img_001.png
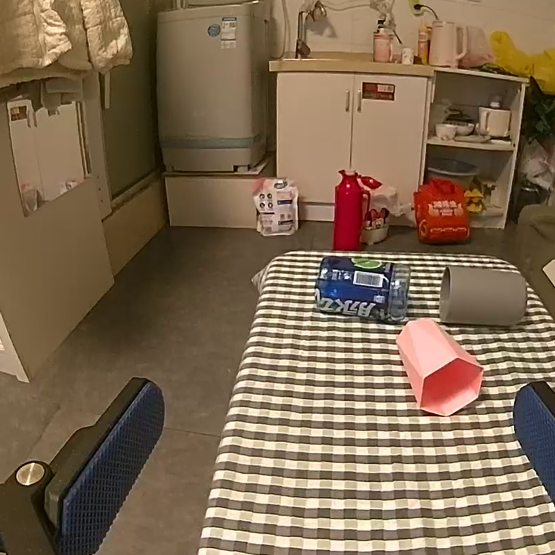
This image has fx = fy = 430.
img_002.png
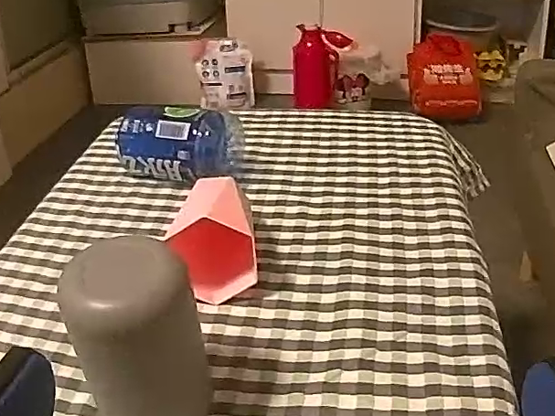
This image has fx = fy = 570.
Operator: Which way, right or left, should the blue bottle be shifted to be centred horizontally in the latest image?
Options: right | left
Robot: right
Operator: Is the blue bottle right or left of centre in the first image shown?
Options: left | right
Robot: right
